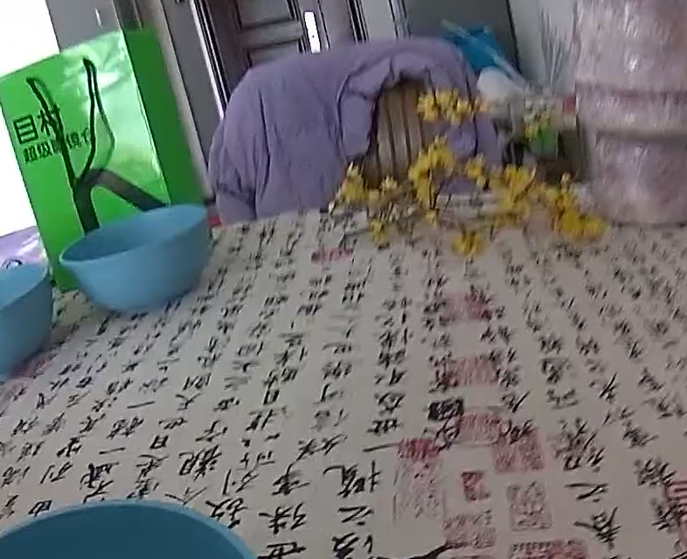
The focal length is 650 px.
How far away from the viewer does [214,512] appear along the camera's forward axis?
316mm

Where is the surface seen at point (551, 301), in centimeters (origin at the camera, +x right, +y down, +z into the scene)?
(15.9, 1.1, 48.2)

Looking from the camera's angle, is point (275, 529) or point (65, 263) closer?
point (275, 529)

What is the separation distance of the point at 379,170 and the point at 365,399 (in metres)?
0.950

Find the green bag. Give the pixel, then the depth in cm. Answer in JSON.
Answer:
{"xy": [94, 151], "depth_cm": 65.9}

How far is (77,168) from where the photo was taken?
668 millimetres

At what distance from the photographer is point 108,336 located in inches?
22.24

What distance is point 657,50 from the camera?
536 mm

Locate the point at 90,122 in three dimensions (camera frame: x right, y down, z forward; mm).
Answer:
(-260, -178, 647)

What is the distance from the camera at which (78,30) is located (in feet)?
9.375

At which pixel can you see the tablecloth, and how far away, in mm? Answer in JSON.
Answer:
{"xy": [435, 362], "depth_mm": 422}

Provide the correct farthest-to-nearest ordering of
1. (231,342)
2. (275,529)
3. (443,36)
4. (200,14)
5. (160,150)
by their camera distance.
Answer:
(200,14) → (443,36) → (160,150) → (231,342) → (275,529)

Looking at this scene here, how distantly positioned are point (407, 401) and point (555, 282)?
7.76 inches

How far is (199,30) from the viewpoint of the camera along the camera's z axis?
4722 mm

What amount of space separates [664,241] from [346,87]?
84.4cm

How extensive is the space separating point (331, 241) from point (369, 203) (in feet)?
0.194

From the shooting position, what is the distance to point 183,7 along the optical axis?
4.522 meters

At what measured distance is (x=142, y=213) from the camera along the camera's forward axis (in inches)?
26.29
